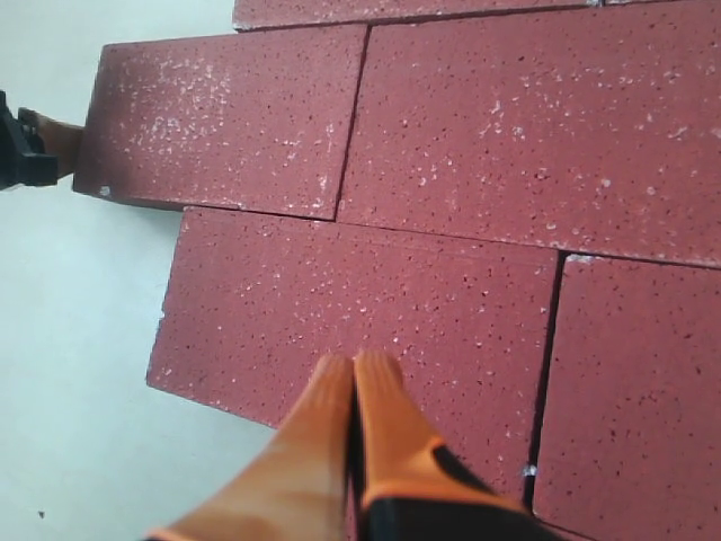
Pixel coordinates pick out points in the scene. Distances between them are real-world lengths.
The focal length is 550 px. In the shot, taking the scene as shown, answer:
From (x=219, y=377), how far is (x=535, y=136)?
22.6 cm

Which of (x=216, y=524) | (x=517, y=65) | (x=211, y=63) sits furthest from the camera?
(x=211, y=63)

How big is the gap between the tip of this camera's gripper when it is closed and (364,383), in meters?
0.022

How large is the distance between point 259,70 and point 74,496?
364mm

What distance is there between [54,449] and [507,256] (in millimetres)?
415

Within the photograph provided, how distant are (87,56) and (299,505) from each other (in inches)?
22.28

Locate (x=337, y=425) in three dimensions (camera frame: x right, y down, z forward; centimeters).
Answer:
(-0.3, 2.7, 8.6)

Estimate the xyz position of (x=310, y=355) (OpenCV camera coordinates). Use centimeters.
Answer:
(-2.7, 6.0, 31.2)

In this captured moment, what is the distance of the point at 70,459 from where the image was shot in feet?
1.499

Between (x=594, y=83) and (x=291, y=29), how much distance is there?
0.627 ft

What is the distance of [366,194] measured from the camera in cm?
31.5

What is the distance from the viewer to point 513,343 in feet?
0.863

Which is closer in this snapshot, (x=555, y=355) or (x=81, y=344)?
(x=555, y=355)

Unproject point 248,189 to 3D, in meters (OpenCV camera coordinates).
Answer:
(-0.071, -0.037, 0.355)

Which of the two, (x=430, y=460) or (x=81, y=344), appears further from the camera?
(x=81, y=344)

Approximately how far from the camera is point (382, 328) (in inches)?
11.62

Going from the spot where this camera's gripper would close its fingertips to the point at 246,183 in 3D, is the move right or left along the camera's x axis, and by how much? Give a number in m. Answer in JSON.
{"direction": "left", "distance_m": 0.072}

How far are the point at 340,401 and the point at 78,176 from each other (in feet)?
1.357

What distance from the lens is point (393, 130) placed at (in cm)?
31.3

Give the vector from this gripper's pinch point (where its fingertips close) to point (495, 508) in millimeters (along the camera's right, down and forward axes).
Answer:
(16, -1, -55)

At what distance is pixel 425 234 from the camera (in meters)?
0.293

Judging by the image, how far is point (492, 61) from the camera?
0.291 meters

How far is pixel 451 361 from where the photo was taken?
27.5cm

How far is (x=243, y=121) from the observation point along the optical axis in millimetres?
366

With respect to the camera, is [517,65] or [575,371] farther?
[517,65]

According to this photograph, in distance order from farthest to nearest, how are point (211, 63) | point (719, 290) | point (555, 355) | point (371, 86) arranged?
1. point (211, 63)
2. point (371, 86)
3. point (555, 355)
4. point (719, 290)

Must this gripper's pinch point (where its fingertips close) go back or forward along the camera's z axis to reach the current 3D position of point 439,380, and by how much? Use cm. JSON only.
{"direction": "forward", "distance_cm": 15.6}
